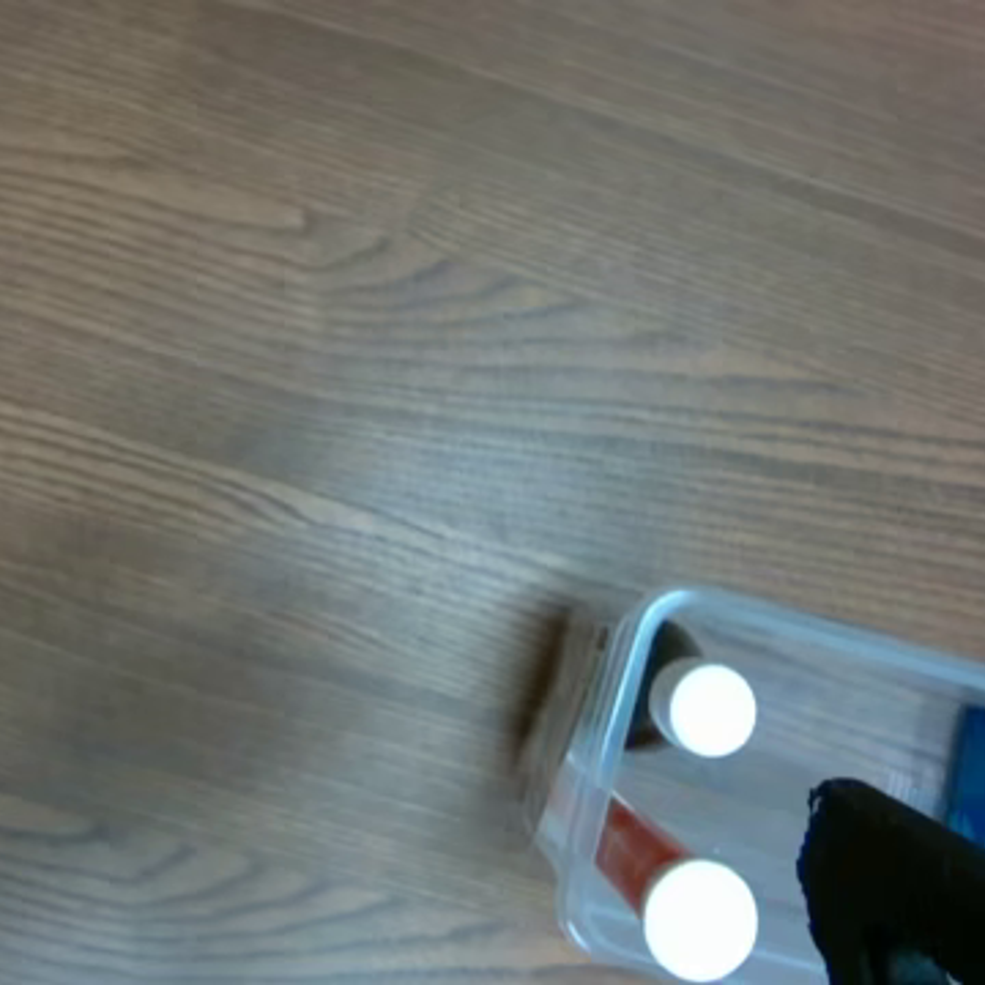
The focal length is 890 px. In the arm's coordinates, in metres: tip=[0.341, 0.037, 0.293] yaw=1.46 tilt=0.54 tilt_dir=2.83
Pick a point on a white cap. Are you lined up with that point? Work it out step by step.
White cap: pixel (704, 917)
Spot straight below the gripper: (292, 621)
Gap right in the picture: about 0.120 m
Gap up in the picture: about -0.078 m
Picture right, in the arm's axes = (cos(yaw), sin(yaw)) = (cos(1.46), sin(1.46)) = (0.111, 0.994)
Picture up, in the arm's axes = (-sin(yaw), cos(yaw)) = (-0.994, 0.111)
Move = gap right * picture right + gap up * picture up = 0.120 * (0.111, 0.994) + (-0.078) * (-0.994, 0.111) = (0.091, 0.111) m
Goal = tip + move = (0.341, 0.037) + (0.091, 0.111) = (0.432, 0.148) m
Distance to move = sqrt(0.091^2 + 0.111^2) = 0.144 m
Lined up (within 0.02 m)? 0.144 >= 0.02, so no
